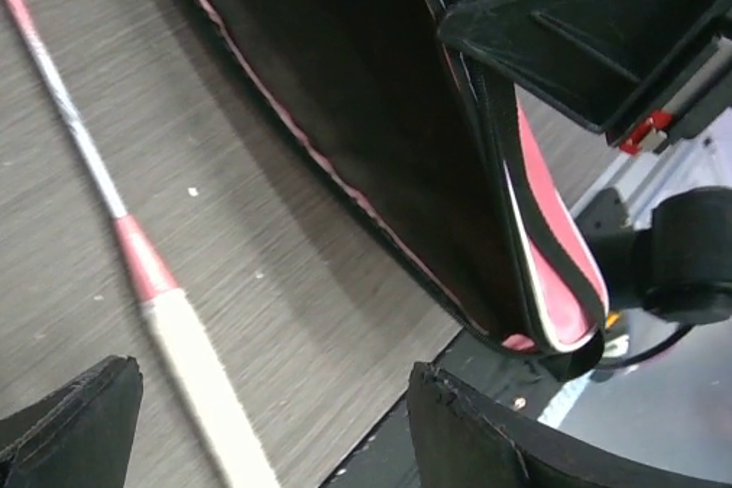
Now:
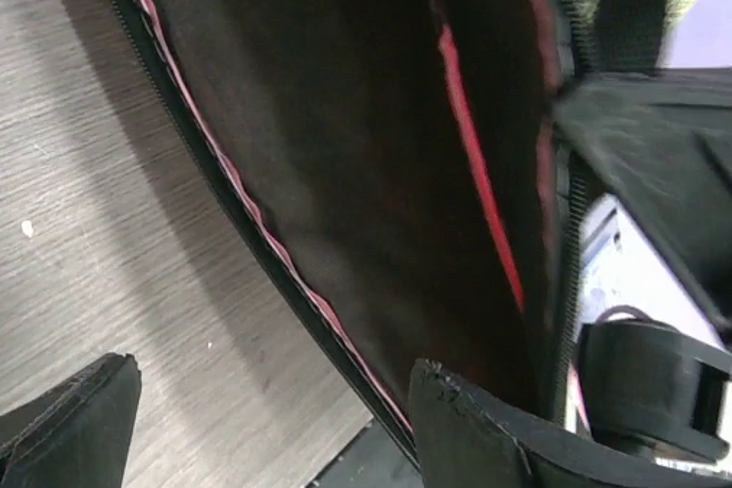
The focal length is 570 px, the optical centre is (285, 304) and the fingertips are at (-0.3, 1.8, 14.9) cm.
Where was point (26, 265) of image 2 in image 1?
[196, 215]
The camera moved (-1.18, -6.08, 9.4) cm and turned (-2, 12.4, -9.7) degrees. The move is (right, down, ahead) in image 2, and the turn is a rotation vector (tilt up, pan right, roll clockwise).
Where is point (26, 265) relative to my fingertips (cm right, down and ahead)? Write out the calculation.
Match in image 1: (196, 215)
Lens distortion: small
Without the rotation = (196, 215) rotated by (2, -12.4, 9.7) degrees = (82, 163)
Parallax in y = 163 - 265 = -102 px
Pixels from centre = 163 - 304 = -141 px
Depth = (focal length · move down - pixels from centre · move ahead) / parallax = (570 · (-6.08) - (-141) · 9.4) / (-102) = (-3465.6 - (-1325.4)) / (-102) = -2140.2 / (-102) = 21.0 cm
Right of the camera = (x - centre x) · depth / focal length = (26 - 285) · 21.0 / 570 = -9.5 cm
Down from the camera = (y - centre y) · depth / focal length = (265 - 304) · 21.0 / 570 = -1.4 cm
Offset = (right, down, depth) - fingertips = (-9.5, -1.4, 21.0) - (-0.3, 1.8, 14.9) = (-9.2, -3.2, 6.1) cm
If I closed now, would that point be between the fingertips? no
